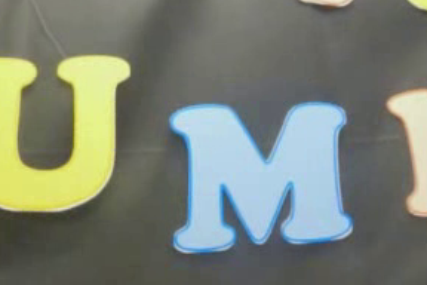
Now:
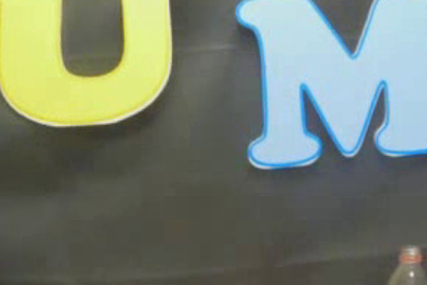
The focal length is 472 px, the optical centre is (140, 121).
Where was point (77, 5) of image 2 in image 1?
[34, 103]
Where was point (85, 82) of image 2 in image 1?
[37, 174]
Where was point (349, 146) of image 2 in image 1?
[259, 235]
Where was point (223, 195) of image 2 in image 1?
[151, 273]
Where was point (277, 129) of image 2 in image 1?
[199, 221]
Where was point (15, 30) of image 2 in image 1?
out of view
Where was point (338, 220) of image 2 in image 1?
out of view
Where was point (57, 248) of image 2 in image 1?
out of view
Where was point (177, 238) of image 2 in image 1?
out of view
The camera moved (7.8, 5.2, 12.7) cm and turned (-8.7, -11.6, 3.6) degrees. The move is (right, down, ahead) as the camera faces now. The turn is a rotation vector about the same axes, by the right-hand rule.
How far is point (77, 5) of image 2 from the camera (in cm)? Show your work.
Match in image 1: (34, 103)
Lens distortion: too large to triangulate
Depth by eye ≈ 78.9 cm
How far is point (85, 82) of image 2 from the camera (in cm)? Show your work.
Match in image 1: (37, 174)
Lens distortion: too large to triangulate
Depth by eye ≈ 75.9 cm
